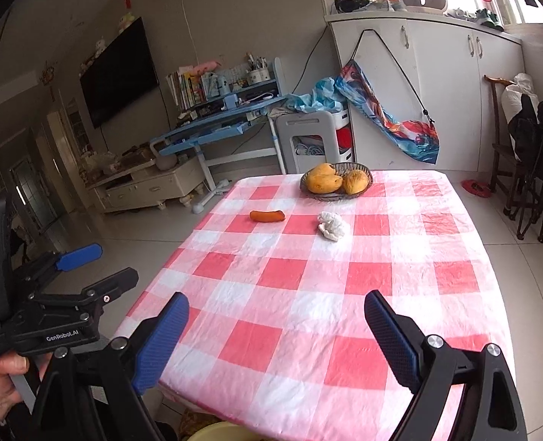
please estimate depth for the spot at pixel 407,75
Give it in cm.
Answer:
The camera is 85.4 cm from the spot at pixel 407,75.
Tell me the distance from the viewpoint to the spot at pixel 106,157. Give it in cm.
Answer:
The camera is 190.1 cm from the spot at pixel 106,157.
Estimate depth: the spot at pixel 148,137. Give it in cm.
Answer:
Around 188.5 cm.
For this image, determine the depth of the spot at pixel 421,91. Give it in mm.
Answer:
Depth: 877 mm.
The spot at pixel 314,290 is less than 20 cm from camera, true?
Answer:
No.
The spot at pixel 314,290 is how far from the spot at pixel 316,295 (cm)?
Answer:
The distance is about 0.8 cm.
